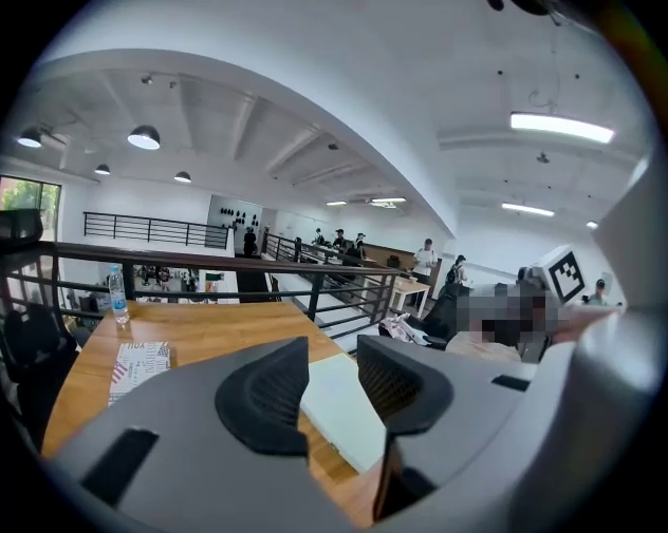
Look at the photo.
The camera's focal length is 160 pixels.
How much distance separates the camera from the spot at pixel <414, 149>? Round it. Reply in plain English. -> 1.8 m or so.
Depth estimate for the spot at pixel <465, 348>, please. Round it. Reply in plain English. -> It's about 2.1 m away.
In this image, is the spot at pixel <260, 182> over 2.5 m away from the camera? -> yes
